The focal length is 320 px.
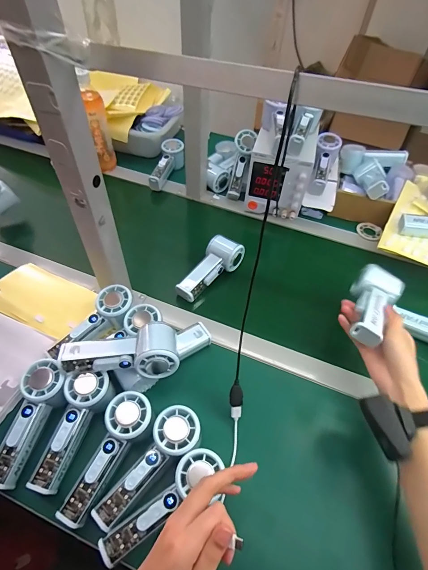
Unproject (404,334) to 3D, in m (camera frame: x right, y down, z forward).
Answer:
(0.262, 0.068, 0.438)

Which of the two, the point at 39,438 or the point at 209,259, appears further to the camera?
the point at 209,259

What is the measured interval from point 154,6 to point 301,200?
772mm

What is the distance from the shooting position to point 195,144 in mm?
690

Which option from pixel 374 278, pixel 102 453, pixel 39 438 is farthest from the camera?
pixel 374 278

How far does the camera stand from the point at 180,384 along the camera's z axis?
49.0 centimetres

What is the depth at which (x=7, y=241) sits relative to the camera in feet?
2.41

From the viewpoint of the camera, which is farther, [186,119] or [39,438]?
[186,119]

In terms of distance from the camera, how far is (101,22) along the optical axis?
3.038ft

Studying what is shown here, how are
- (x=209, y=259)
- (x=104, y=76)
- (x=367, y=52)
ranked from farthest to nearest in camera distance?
1. (x=367, y=52)
2. (x=104, y=76)
3. (x=209, y=259)

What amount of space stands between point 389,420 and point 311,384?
0.449ft

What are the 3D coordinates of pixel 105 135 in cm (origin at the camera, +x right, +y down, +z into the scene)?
(-26.9, -37.2, 79.6)

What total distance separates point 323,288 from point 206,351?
473mm

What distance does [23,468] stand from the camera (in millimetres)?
405

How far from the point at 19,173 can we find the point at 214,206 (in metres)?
0.93

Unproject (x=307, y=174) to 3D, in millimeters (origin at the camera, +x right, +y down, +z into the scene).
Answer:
(188, -223, 644)

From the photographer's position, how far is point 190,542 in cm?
25.8

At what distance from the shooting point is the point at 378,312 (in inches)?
18.31

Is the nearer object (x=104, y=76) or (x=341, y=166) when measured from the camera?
(x=341, y=166)

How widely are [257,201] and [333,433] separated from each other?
488mm

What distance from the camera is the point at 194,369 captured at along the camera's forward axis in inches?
19.97

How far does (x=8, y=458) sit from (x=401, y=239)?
2.413 ft

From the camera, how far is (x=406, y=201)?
2.281ft
